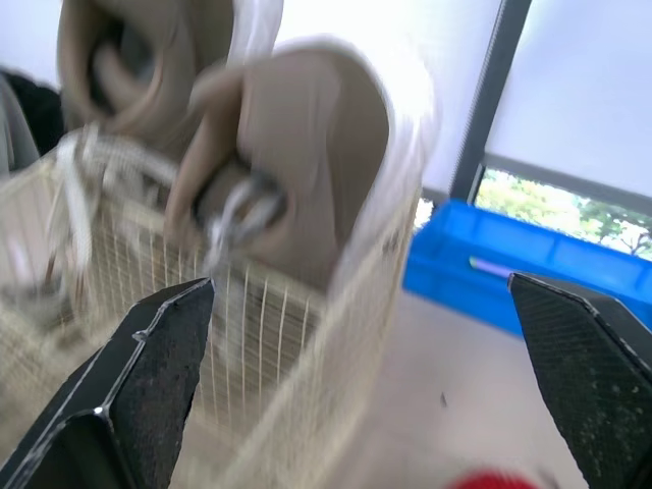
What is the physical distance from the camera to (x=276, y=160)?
0.156m

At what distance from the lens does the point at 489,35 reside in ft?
2.274

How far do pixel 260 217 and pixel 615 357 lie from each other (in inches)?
6.22

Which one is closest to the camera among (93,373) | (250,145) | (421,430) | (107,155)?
(93,373)

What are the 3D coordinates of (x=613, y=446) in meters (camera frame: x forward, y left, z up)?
(0.064, -0.046, -0.032)

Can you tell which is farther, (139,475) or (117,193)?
(117,193)

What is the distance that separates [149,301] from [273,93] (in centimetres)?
9.5

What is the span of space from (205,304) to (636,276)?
0.642m

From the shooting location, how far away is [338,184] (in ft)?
0.567

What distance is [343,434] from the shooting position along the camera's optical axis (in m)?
0.313

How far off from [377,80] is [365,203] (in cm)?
5.4

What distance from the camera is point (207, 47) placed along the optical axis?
198 mm

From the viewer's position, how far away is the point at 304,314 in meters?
0.199

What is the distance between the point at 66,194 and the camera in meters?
0.219

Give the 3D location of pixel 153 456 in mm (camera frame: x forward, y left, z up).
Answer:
(66, 29, -35)

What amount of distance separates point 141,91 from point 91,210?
0.074 m

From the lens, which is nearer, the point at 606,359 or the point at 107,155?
the point at 606,359

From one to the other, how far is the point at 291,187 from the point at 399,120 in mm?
61

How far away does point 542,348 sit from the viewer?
0.279 feet

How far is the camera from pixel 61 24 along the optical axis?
19.4cm

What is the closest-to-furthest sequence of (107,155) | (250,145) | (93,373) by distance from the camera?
(93,373) → (250,145) → (107,155)

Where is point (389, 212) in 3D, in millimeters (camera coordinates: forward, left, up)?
(199, -31, 16)
